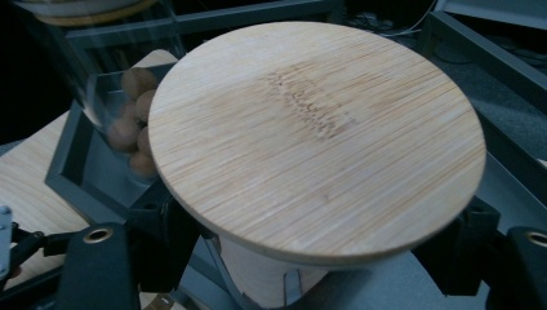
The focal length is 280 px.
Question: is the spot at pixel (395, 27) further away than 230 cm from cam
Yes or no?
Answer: no

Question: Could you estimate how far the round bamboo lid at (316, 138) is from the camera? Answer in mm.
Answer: 49 mm from the camera.

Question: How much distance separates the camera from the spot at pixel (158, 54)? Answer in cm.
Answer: The depth is 13.2 cm.

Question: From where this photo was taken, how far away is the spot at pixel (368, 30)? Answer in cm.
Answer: About 176.7 cm from the camera.

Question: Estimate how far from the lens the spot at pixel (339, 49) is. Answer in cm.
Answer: 6.5 cm, roughly.

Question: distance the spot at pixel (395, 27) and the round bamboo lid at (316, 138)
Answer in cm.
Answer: Best guess: 205.0 cm.

